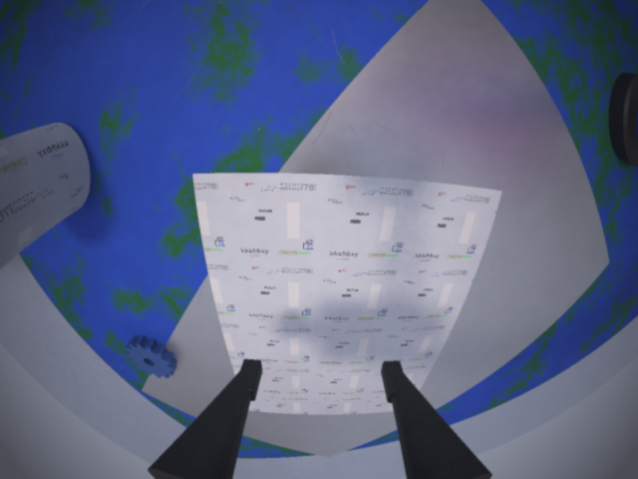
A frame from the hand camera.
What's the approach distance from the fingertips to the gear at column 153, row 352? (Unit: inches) 2.6in
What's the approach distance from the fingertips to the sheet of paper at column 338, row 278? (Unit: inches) 2.7in
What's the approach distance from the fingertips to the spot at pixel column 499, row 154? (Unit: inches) 2.2in
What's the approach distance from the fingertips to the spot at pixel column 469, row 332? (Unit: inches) 3.4in
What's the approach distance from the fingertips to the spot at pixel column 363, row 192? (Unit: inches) 2.3in
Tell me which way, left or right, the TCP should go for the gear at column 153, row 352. Left
